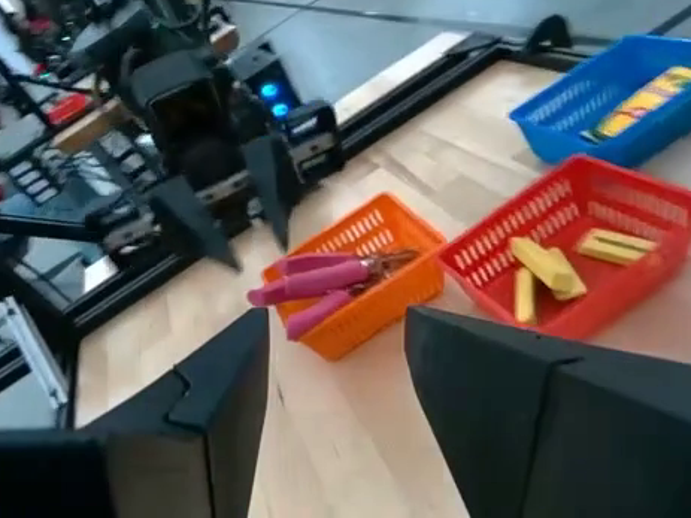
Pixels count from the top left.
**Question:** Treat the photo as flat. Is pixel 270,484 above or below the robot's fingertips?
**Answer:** below

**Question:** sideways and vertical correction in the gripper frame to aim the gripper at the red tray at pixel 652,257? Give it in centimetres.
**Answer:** right: 22.1 and down: 6.2

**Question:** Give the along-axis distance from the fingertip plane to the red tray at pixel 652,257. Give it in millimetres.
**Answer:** 196

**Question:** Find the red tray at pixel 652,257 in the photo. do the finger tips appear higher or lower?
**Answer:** lower

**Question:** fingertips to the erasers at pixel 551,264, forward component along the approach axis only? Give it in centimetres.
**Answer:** 24.2

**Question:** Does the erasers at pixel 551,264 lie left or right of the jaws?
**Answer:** right

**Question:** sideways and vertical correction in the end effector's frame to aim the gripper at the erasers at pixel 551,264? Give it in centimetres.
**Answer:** right: 18.1 and down: 8.6

